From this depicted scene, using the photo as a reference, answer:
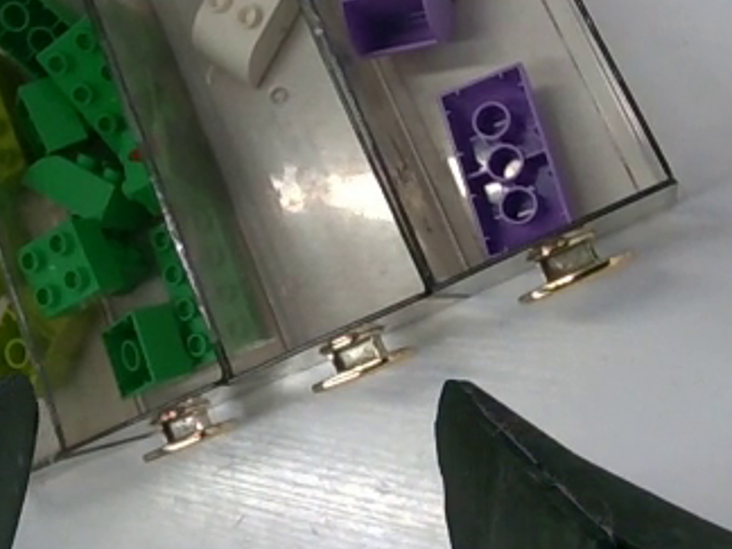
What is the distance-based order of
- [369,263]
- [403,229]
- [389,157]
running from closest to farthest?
[403,229]
[389,157]
[369,263]

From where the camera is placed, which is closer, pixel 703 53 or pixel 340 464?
pixel 703 53

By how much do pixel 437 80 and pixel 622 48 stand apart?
2.67 inches

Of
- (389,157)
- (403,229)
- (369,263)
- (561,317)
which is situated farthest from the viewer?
(369,263)

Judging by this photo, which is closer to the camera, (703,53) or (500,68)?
(703,53)

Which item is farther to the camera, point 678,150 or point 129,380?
point 129,380

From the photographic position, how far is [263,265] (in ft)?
1.23

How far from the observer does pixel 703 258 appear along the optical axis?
0.32 m

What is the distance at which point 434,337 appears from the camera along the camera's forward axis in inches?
13.86

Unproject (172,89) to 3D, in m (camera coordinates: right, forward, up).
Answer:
(-0.083, 0.374, 0.079)

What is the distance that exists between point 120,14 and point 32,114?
0.06 m

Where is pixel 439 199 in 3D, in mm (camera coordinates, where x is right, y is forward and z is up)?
(28, 352, 29)

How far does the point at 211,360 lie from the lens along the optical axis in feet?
1.22

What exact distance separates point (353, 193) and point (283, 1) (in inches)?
3.24

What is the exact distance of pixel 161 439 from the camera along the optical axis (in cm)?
39.1

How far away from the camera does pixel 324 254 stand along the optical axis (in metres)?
0.37

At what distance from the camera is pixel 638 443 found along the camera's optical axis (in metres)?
0.33

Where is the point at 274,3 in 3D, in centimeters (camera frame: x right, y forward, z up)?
(-3.7, 35.5, 10.9)

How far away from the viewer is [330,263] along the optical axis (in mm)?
366

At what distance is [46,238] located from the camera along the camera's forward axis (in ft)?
1.15

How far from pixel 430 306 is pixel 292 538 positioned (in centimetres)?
12.4

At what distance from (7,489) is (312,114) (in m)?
0.26

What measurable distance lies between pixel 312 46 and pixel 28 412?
0.26m
